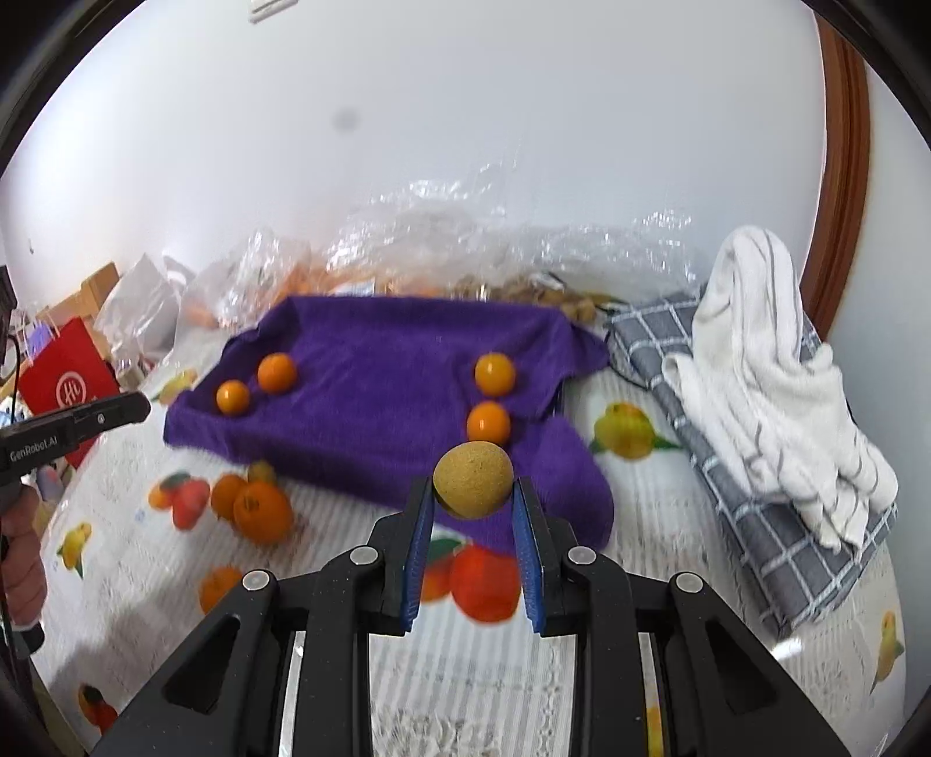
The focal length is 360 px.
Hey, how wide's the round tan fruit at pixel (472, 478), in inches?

1.0 inches or so.

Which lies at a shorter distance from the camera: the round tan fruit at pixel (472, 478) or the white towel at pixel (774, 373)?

That would be the round tan fruit.

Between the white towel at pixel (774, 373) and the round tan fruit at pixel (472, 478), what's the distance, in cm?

Estimated: 22.2 centimeters.

